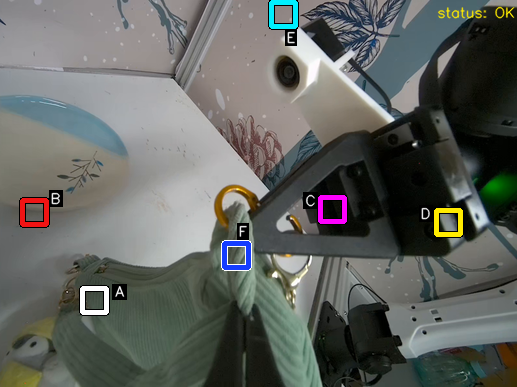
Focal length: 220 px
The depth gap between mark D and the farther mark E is 46 centimeters.
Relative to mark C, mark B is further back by 12 centimeters.
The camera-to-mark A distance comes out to 20 centimeters.
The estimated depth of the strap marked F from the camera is 9 centimeters.
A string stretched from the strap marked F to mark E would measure 67 centimeters.
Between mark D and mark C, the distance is 5 centimeters.
